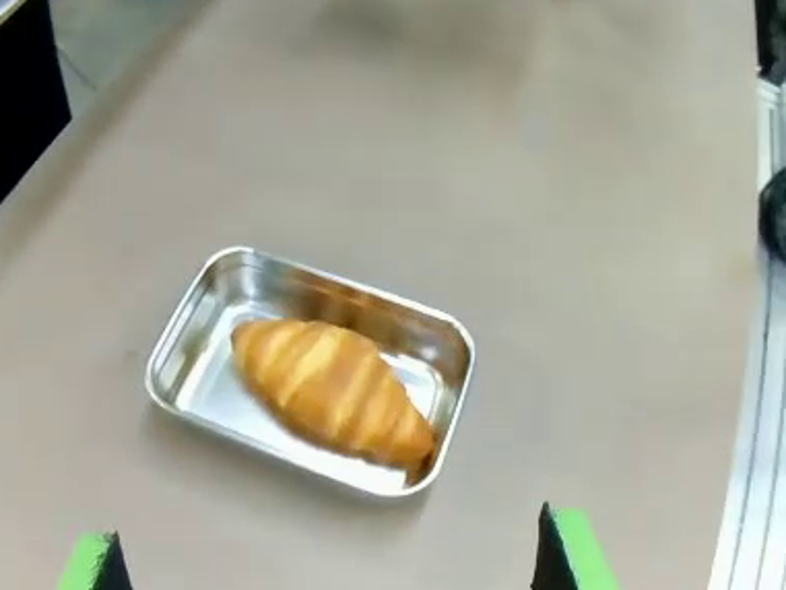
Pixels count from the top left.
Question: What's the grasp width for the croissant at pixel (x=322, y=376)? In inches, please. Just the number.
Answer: 2.9

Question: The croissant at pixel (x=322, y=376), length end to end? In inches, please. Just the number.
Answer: 5.4

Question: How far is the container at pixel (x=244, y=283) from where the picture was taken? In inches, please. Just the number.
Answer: 20.2

